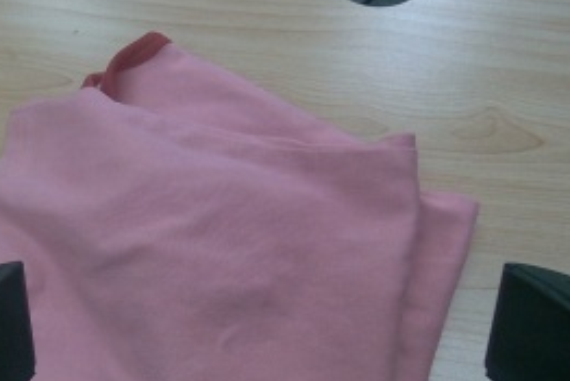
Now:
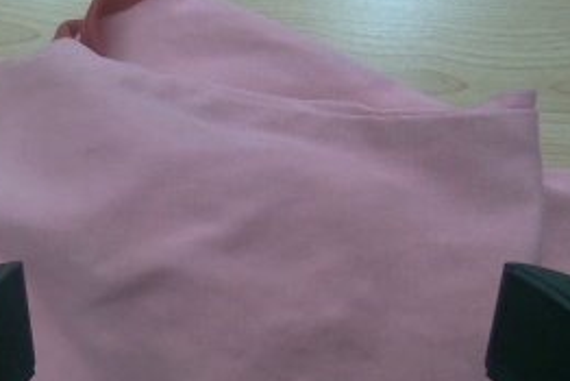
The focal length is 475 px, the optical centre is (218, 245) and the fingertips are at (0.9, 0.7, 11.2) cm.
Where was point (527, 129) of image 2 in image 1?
[408, 161]
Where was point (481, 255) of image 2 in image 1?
[371, 249]
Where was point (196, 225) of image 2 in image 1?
[170, 218]
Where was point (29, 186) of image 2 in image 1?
[57, 188]
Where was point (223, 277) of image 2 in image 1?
[185, 253]
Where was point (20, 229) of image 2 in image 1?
[49, 217]
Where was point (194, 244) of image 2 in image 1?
[167, 231]
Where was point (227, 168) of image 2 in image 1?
[195, 181]
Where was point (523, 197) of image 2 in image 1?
[403, 209]
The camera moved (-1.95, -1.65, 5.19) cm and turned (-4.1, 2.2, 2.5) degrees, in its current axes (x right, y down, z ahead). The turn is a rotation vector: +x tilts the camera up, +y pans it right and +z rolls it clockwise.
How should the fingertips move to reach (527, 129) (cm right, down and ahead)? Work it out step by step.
Match in image 1: (408, 161)
Lens distortion: small
Without the rotation = (408, 161) rotated by (4.1, -2.2, -2.5) degrees = (385, 119)
Shift in x = 385 - 527 = -142 px
Pixels from centre = 385 - 218 = 167 px
Depth = (focal length · move right - pixels from centre · move ahead) / shift = (475 · (-1.95) - 167 · 5.19) / (-142) = (-926.25 - 866.73) / (-142) = -1792.98 / (-142) = 12.6 cm
Right of the camera = (x - centre x) · depth / focal length = (527 - 218) · 12.6 / 475 = 8.2 cm
Down from the camera = (y - centre y) · depth / focal length = (129 - 245) · 12.6 / 475 = -3.1 cm
From the fingertips = (right, down, depth) - fingertips = (8.2, -3.1, 12.6) - (0.9, 0.7, 11.2) = (7.3, -3.8, 1.4) cm
Is that point where the fingertips would close? no
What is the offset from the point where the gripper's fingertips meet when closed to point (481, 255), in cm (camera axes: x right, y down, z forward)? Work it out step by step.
Match in image 1: (371, 249)
Lens distortion: small
Without the rotation = (371, 249) rotated by (4.1, -2.2, -2.5) degrees = (351, 209)
Shift in x = 351 - 481 = -130 px
Pixels from centre = 351 - 218 = 133 px
Depth = (focal length · move right - pixels from centre · move ahead) / shift = (475 · (-1.95) - 133 · 5.19) / (-130) = (-926.25 - 690.27) / (-130) = -1616.52 / (-130) = 12.4 cm
Right of the camera = (x - centre x) · depth / focal length = (481 - 218) · 12.4 / 475 = 6.9 cm
Down from the camera = (y - centre y) · depth / focal length = (255 - 245) · 12.4 / 475 = 0.3 cm
From the fingertips = (right, down, depth) - fingertips = (6.9, 0.3, 12.4) - (0.9, 0.7, 11.2) = (6.0, -0.4, 1.2) cm
Is that point where the fingertips would close? no
